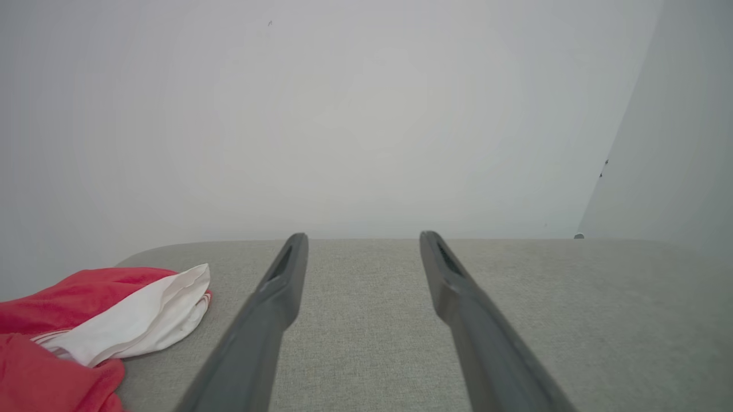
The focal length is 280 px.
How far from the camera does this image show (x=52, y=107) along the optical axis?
18.06 inches

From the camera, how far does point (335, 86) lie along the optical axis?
51.9 cm

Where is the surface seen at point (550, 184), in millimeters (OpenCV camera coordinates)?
(463, -34, 688)

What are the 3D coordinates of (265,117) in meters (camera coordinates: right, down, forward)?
(-0.182, -0.149, 0.518)

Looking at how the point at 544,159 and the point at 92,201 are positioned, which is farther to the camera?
the point at 544,159

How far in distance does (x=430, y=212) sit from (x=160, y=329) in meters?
0.536

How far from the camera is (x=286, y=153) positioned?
54.8 cm

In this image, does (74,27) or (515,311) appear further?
(74,27)

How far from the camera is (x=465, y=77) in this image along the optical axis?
55.4 centimetres

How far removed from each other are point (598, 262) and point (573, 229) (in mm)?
419

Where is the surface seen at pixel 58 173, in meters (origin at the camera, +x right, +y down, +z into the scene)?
(-0.573, -0.047, 0.499)

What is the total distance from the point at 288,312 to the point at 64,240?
0.755 m

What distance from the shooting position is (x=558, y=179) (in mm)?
687

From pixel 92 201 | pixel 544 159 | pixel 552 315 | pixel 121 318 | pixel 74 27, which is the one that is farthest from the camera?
pixel 544 159

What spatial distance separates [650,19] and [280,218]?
0.929 metres

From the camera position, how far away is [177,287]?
0.273m

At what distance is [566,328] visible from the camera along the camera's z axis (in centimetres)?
29.2

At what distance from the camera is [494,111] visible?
59.1 cm

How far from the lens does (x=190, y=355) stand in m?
0.257

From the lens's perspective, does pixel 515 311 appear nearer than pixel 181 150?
Yes

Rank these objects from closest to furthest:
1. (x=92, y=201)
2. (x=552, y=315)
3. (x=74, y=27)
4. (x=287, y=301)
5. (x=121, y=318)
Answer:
(x=287, y=301)
(x=121, y=318)
(x=552, y=315)
(x=74, y=27)
(x=92, y=201)

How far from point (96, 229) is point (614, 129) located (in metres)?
1.182

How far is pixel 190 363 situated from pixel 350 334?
14.8 centimetres
